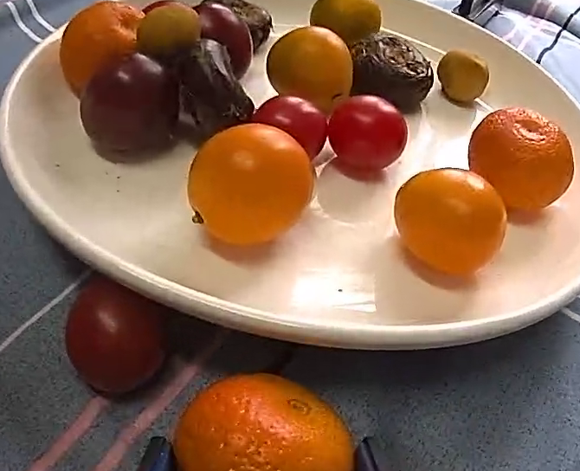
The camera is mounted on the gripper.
[request] So how far away from us is the surface at (273, 101) in this picture?
[reply] about 7.8 inches
[request] What's nearer the camera in this picture, the surface at (248, 262) or the surface at (181, 305)?
[reply] the surface at (181, 305)
[request] Is the surface at (277, 259) at less than 9.2 inches from the camera?
[reply] yes
[request] Looking at this photo, what's the depth of the surface at (429, 67)?
[reply] about 9.7 inches
[request] The surface at (517, 251): more than 5 inches from the lens or not?
[reply] yes
[request] camera to the surface at (492, 234) distance pls
[reply] about 6.2 inches
[request] Roughly how far is the surface at (492, 234) from the surface at (181, 305) in the actual scene?
[reply] about 3.8 inches
